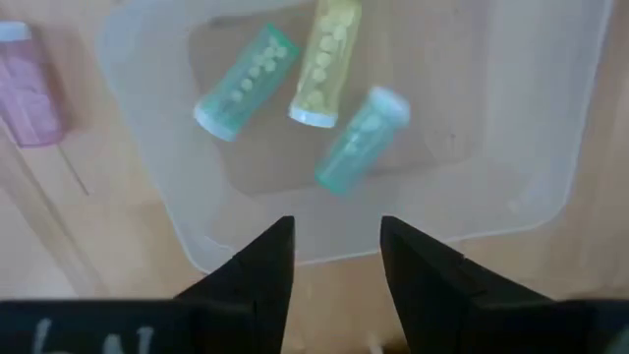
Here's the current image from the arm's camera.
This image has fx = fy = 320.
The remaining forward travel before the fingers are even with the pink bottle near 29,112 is 8.0 centimeters.
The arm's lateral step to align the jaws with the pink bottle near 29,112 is 16.9 centimeters left.
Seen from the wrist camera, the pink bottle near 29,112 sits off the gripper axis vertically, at 2.8 centimeters up.
